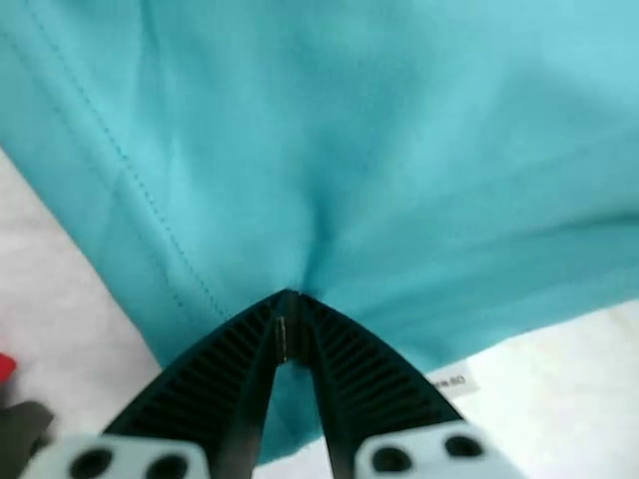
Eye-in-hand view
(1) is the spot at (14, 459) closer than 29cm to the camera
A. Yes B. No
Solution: A.
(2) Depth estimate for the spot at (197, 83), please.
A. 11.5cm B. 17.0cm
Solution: A.
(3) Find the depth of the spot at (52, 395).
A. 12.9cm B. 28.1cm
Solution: A.
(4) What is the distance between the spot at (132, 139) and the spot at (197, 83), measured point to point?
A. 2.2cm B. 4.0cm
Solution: A.
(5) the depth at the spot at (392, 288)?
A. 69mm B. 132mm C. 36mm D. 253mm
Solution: B.
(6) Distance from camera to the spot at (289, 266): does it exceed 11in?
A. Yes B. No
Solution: B.
